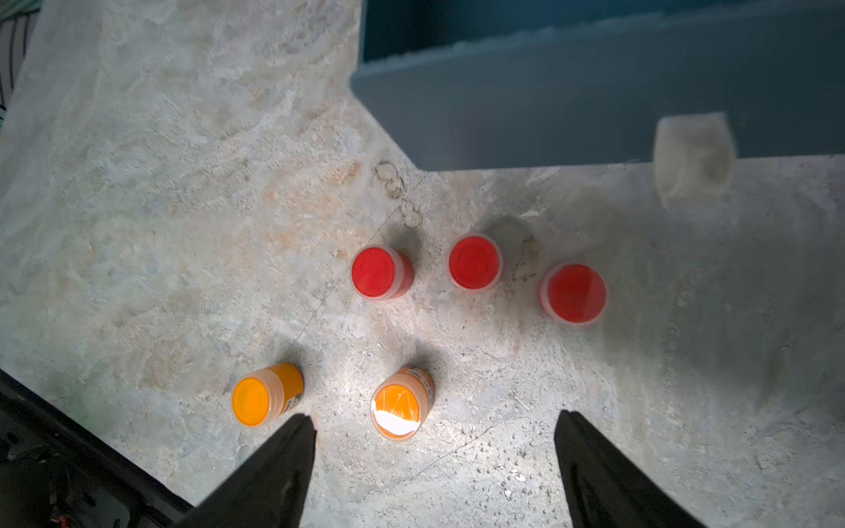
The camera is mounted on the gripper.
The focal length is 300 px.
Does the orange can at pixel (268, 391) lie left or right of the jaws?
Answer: left
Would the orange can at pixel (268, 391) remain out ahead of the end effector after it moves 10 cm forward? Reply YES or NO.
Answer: NO
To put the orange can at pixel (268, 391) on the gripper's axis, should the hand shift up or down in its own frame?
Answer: down
